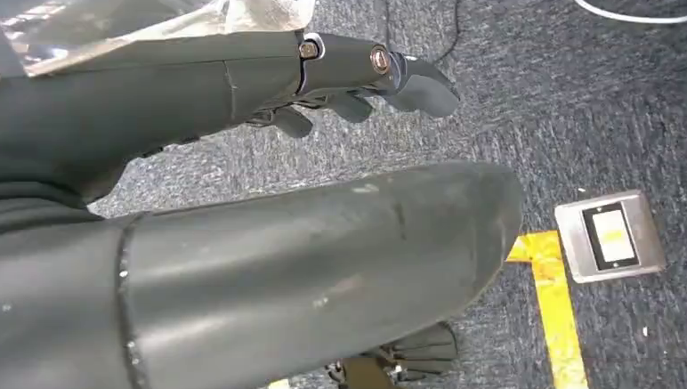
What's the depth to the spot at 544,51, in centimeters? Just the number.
57.9
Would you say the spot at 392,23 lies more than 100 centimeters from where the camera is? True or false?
false
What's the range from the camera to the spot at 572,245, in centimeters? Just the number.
53.4
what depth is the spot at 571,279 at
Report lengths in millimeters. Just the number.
530
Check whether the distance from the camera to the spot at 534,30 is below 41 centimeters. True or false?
false
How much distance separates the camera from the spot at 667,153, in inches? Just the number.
20.1
